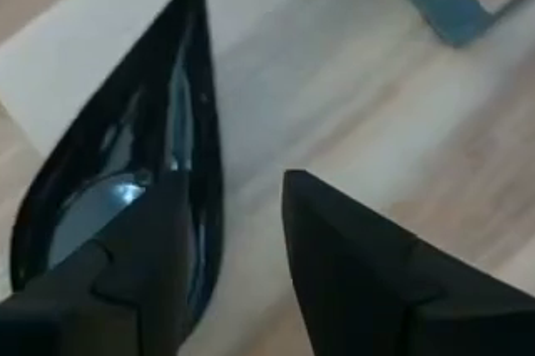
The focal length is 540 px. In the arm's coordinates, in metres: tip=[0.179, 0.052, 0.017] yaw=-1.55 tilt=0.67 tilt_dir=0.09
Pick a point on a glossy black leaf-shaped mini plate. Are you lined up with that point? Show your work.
Glossy black leaf-shaped mini plate: at (127, 139)
Spot straight below the gripper: (235, 216)
Offset right in the image: about -0.025 m
Offset up in the image: about 0.017 m
Image right, in the arm's axes = (cos(yaw), sin(yaw)) = (cos(-1.55), sin(-1.55)) = (0.021, -1.000)
Image up, in the arm's axes = (-sin(yaw), cos(yaw)) = (1.000, 0.021)
Move = offset right * image right + offset up * image up = -0.025 * (0.021, -1.000) + 0.017 * (1.000, 0.021) = (0.016, 0.025) m
Target = tip + move = (0.179, 0.052) + (0.016, 0.025) = (0.195, 0.077) m
Length of the move = sqrt(0.016^2 + 0.025^2) = 0.030 m
Lined up (within 0.02 m)? 0.030 >= 0.02, so no
